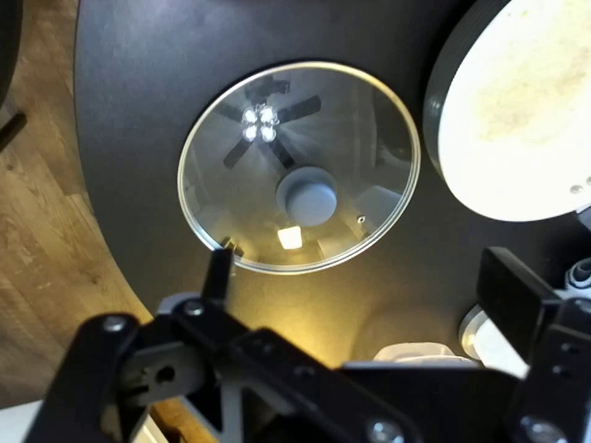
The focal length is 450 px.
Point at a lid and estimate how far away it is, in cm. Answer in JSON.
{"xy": [300, 162], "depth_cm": 48.7}
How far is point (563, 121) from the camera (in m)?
0.49
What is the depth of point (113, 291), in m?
1.56
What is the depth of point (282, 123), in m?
0.46
